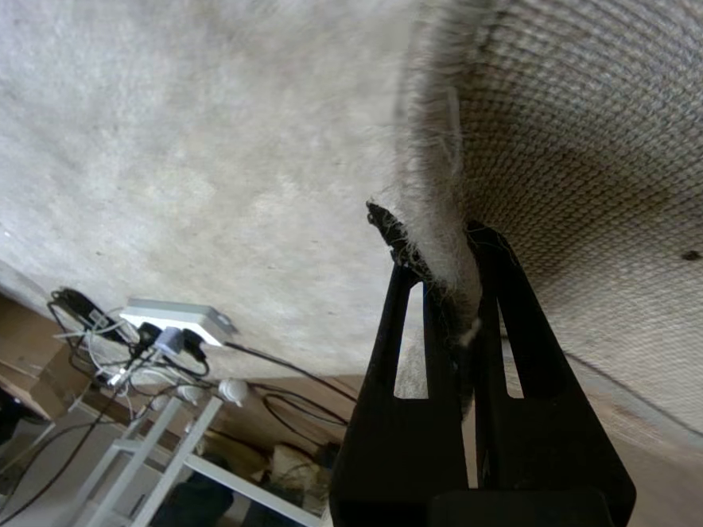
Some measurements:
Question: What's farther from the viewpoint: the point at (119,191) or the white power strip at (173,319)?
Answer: the white power strip at (173,319)

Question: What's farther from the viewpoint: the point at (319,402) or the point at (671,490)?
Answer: the point at (319,402)

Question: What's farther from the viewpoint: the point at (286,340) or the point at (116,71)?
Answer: the point at (286,340)

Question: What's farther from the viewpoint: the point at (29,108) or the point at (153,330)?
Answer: the point at (153,330)

